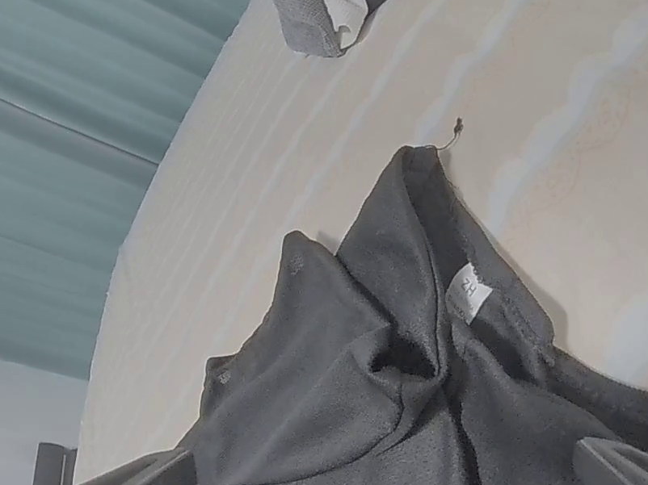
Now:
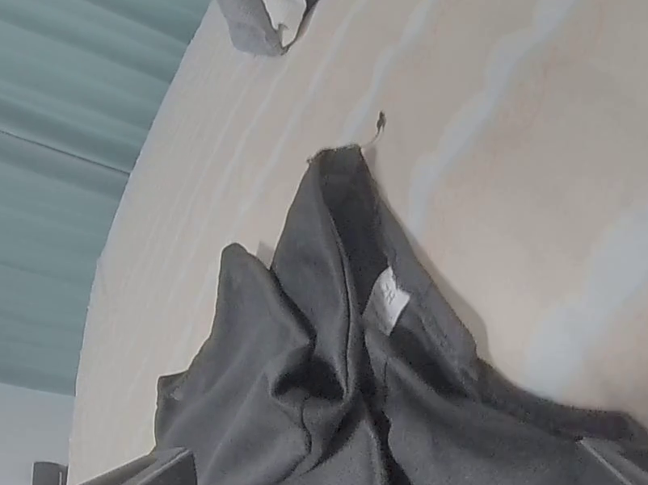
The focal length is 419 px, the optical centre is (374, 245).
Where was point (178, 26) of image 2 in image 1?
[213, 21]
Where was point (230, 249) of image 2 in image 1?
[292, 236]
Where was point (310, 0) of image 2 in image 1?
[372, 5]
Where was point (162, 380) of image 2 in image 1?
[211, 361]
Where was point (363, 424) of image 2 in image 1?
[439, 406]
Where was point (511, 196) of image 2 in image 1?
[594, 201]
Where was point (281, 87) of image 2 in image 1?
[341, 86]
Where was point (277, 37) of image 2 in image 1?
[336, 39]
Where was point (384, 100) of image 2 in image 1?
[460, 106]
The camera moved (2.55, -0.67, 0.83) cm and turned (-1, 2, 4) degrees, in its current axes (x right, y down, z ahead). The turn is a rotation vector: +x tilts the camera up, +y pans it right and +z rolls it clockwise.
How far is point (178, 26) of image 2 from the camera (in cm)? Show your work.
Same point in image 1: (213, 21)
Lens distortion: too large to triangulate
Estimated depth ≈ 134.4 cm
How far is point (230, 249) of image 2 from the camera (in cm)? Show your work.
Same point in image 1: (292, 236)
Lens distortion: small
Corrected for the turn = (292, 236) rotated by (1, -2, -4) degrees = (276, 235)
Parallax in x = 276 − 230 = 46 px
Pixels from centre = 276 − 374 = -98 px
Depth = (focal length × move right − pixels from centre × move ahead) ÷ parallax = (419 × 2.55 − (-98) × 0.83) ÷ 46 = (1068.45 − (-81.34)) ÷ 46 = 1149.79 ÷ 46 = 25.0 cm
